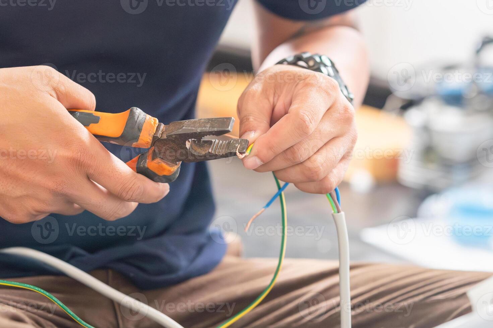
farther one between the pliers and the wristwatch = the wristwatch
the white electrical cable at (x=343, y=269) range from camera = 50.6 cm
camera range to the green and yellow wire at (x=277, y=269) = 53.4 cm
